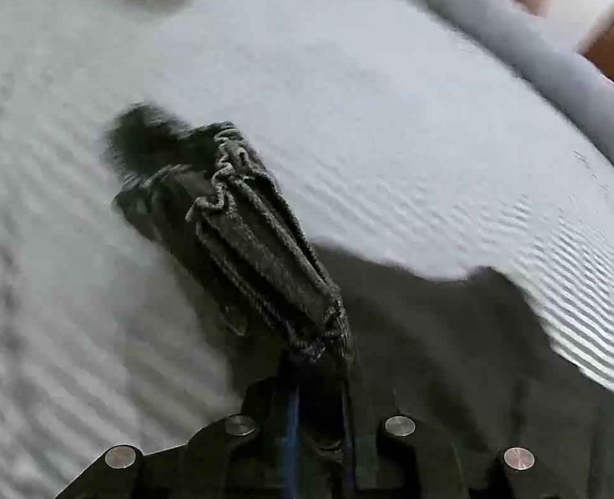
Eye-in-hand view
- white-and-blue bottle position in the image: white-and-blue bottle not visible
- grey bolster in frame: yep
